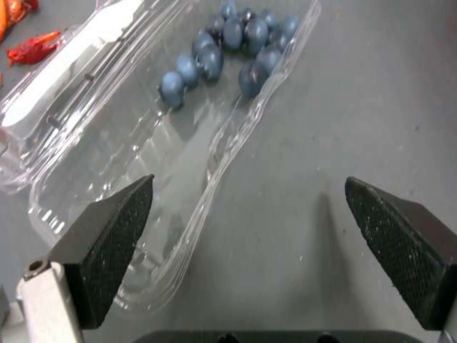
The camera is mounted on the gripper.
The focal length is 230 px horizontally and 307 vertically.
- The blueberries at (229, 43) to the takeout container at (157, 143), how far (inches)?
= 3.4
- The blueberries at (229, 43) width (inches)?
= 0.6
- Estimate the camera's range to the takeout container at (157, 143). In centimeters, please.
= 16.8
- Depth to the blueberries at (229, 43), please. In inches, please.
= 7.5
